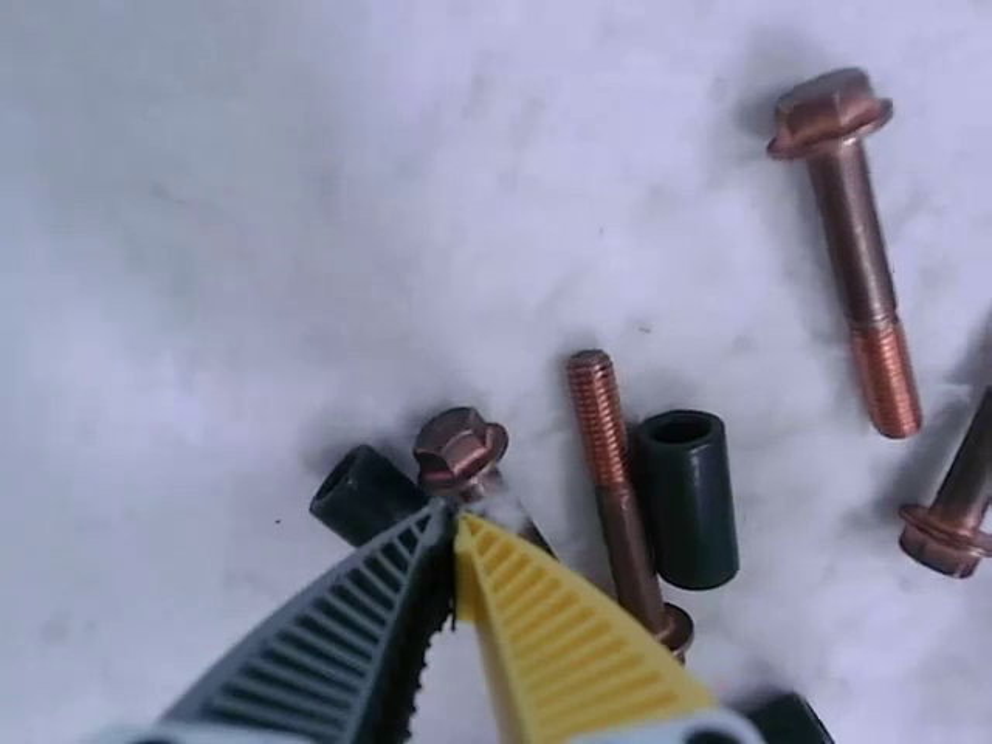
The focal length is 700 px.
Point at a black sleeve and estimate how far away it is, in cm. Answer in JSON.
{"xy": [360, 493], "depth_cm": 13.5}
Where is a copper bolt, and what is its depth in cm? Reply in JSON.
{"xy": [461, 447], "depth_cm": 13.4}
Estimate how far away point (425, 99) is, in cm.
12.6
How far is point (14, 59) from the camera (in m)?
0.12
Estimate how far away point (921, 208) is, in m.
0.14
